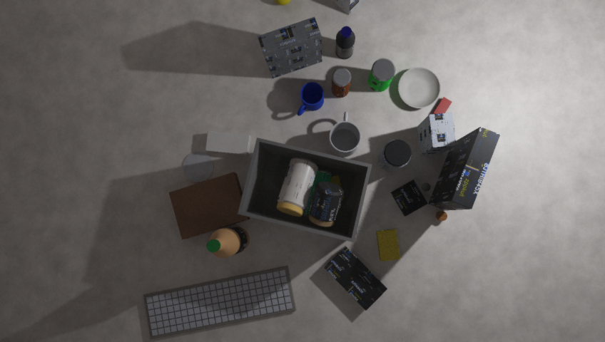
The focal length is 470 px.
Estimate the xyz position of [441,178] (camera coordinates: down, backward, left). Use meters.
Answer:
(0.021, -1.342, -0.394)

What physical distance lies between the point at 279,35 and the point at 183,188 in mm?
515

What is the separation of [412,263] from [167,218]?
0.738m

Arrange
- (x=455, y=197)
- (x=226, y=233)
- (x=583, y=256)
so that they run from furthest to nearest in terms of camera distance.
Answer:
(x=583, y=256) → (x=226, y=233) → (x=455, y=197)

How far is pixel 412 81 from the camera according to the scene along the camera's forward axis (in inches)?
56.04

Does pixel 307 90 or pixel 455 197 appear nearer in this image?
pixel 455 197

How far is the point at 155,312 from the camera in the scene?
1.383 meters

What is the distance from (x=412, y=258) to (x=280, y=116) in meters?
0.572

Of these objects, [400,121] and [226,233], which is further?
[400,121]

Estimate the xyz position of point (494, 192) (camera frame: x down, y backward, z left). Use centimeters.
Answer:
(6.3, -138.4, -55.9)

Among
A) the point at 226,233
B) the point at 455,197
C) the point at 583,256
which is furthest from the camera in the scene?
the point at 583,256

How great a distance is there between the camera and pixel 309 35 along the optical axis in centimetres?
123.4

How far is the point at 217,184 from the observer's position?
4.523 feet

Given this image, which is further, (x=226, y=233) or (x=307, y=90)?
(x=307, y=90)

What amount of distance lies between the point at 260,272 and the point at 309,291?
0.154 metres

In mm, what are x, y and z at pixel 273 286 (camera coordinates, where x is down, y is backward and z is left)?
(334, -1373, 84)

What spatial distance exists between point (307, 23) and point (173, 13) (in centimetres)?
49.9

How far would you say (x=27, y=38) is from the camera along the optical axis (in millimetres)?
1503

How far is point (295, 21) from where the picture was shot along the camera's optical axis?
4.803 ft

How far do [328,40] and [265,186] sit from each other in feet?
1.592

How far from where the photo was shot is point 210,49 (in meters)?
1.469

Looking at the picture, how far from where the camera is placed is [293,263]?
139.3cm

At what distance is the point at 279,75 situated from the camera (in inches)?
56.61
